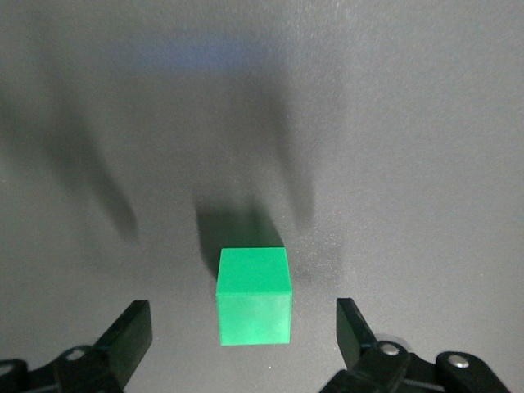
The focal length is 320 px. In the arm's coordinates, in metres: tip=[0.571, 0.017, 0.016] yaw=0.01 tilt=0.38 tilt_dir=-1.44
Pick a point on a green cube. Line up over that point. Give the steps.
Green cube: pixel (254, 295)
Where the gripper would land: (244, 319)
Error right in the image: about 0.005 m
Error up in the image: about 0.027 m
Image right, in the arm's axes = (cos(yaw), sin(yaw)) = (cos(0.01), sin(0.01)) = (1.000, 0.010)
Image up, in the arm's axes = (-sin(yaw), cos(yaw)) = (-0.010, 1.000)
Move = error right * image right + error up * image up = 0.005 * (1.000, 0.010) + 0.027 * (-0.010, 1.000) = (0.005, 0.027) m
Goal = tip + move = (0.571, 0.017) + (0.005, 0.027) = (0.576, 0.044) m
Distance to move = sqrt(0.005^2 + 0.027^2) = 0.027 m
Already lined up (within 0.02 m)? 0.027 >= 0.02, so no
